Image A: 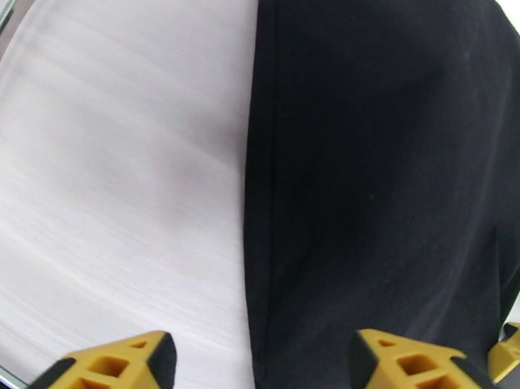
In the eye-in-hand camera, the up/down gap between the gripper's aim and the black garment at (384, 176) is 28 mm up.
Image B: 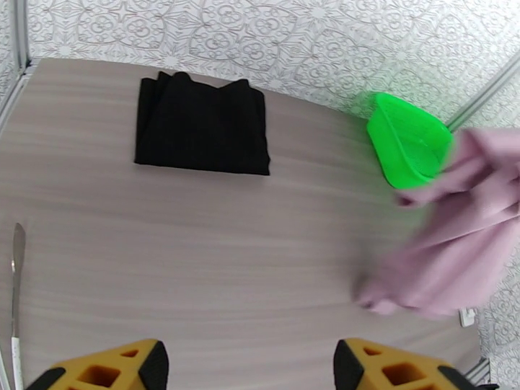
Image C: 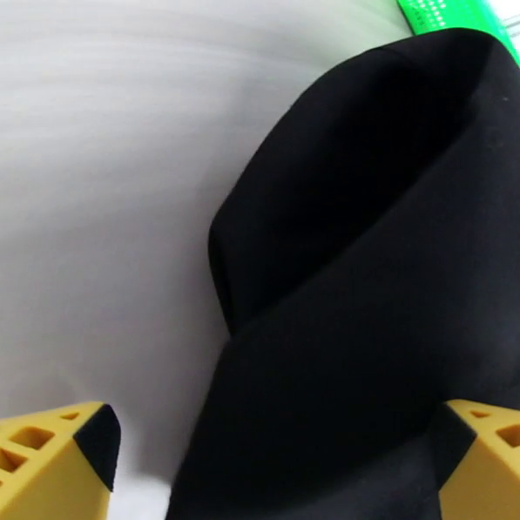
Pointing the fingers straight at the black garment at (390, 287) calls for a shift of 31 mm right and 34 mm up.
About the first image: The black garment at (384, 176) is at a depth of 155 mm.
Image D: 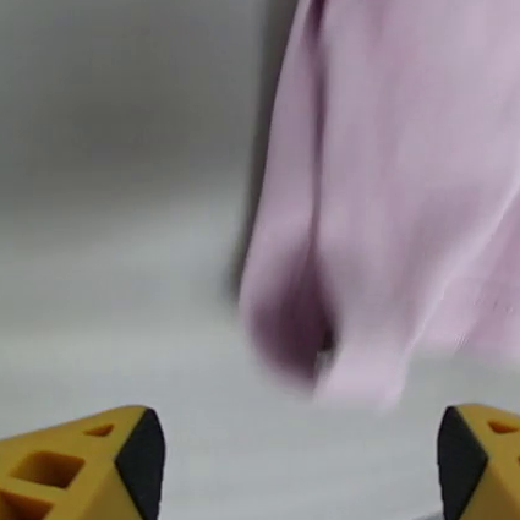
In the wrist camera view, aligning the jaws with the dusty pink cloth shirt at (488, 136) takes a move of 76 mm right and 16 mm up.
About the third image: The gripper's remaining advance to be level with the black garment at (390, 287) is 20 mm.
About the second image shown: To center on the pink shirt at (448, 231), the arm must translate right.
